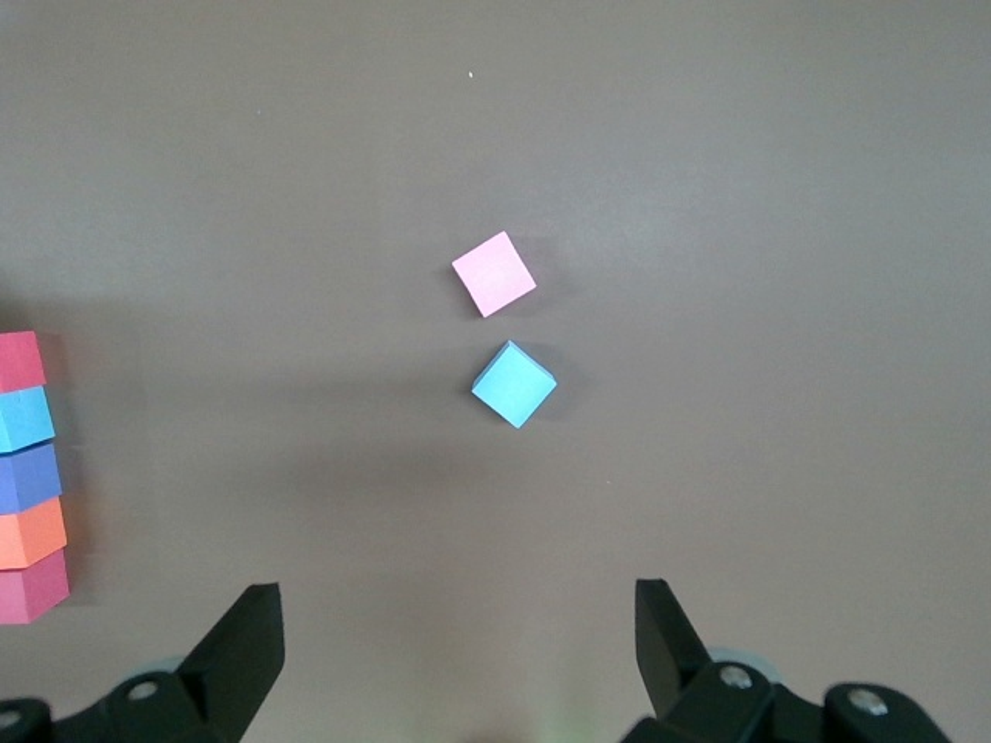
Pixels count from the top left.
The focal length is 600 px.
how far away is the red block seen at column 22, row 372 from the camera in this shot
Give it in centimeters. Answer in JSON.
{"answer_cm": 63.0}
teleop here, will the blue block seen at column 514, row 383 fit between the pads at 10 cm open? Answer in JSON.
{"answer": true}
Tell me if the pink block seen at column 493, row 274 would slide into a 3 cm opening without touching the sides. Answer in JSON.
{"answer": false}
